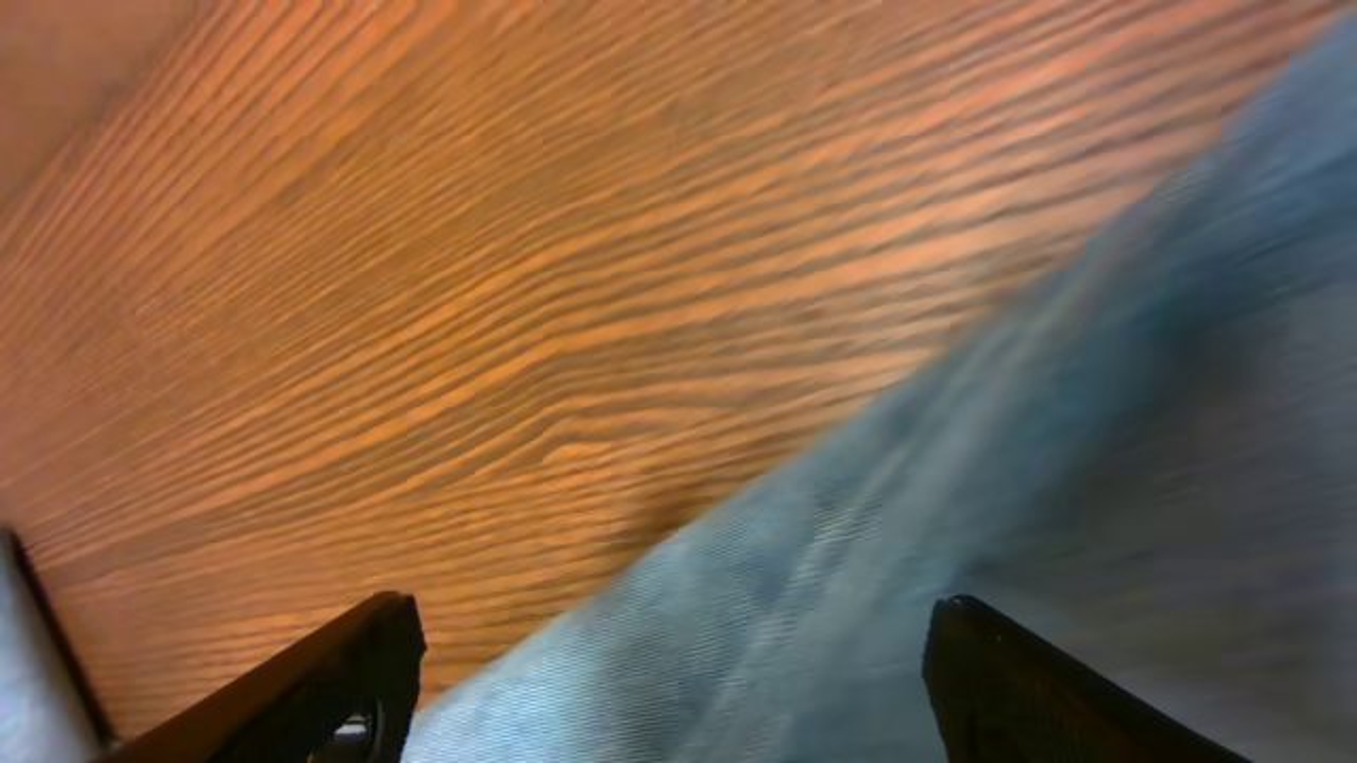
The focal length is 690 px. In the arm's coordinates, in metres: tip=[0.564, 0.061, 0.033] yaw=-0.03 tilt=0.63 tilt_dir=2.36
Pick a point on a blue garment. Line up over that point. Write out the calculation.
Blue garment: at (1095, 477)
Where the gripper would land: (773, 558)
Gap right in the image ≈ 0.052 m
Gap up in the image ≈ 0.020 m
Image right, in the arm's axes = (cos(yaw), sin(yaw)) = (cos(-0.03), sin(-0.03)) = (1.000, -0.030)
Image up, in the arm's axes = (-sin(yaw), cos(yaw)) = (0.030, 1.000)
Move = gap right · image right + gap up · image up = 0.052 · (1.000, -0.030) + 0.020 · (0.030, 1.000) = (0.053, 0.018) m
Target = tip + move = (0.564, 0.061) + (0.053, 0.018) = (0.617, 0.079) m
Distance to move = √(0.053² + 0.018²) = 0.056 m
Lined up before the move (within 0.02 m)? 0.056 ≥ 0.02, so no
